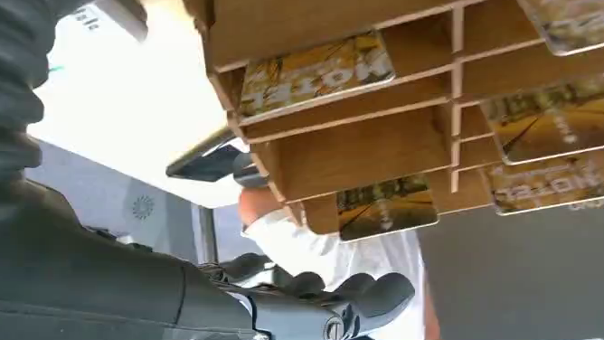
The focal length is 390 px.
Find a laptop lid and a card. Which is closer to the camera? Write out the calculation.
Laptop lid: pixel (556, 271), depth ≈ 36.3 cm
Card: pixel (316, 73), depth ≈ 14.2 cm
Depths: 14.2 < 36.3
Closer to the camera: card
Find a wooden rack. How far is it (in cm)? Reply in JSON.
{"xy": [358, 148], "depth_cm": 24.5}
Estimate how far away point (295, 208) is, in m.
0.261
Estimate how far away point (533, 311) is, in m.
0.355
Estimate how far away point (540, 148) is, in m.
0.167
